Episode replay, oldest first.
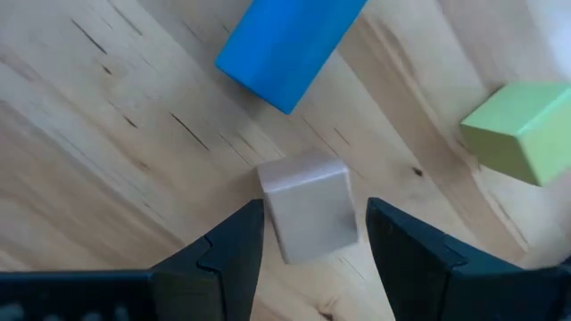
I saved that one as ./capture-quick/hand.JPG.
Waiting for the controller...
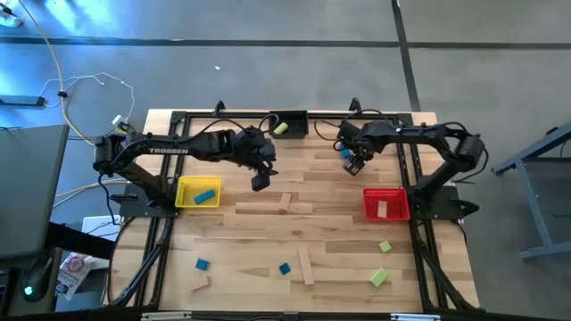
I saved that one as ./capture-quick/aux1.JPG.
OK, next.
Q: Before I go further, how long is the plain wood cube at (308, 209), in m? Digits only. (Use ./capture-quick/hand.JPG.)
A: 0.040
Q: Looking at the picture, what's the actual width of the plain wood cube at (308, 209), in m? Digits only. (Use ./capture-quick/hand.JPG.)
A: 0.028
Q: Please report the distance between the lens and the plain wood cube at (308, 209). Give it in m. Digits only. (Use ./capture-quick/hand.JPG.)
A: 0.099
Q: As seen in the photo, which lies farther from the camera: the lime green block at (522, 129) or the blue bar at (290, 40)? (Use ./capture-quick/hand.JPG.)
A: lime green block
